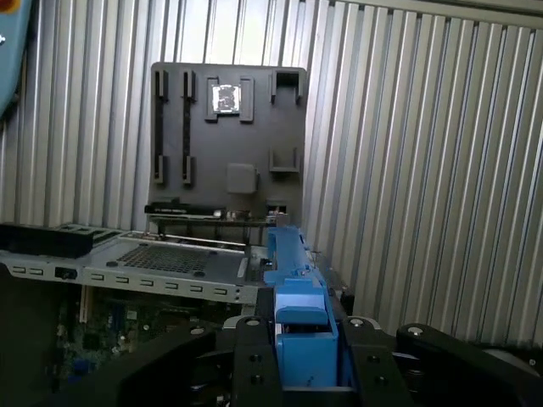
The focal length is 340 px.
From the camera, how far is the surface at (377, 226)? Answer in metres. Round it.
about 0.47 m

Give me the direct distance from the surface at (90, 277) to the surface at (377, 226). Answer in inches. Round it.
about 14 in

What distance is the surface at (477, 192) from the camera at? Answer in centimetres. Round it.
about 48 cm

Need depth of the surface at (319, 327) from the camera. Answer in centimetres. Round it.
about 13 cm

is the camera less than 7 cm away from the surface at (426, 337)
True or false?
false

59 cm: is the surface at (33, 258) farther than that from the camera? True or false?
false

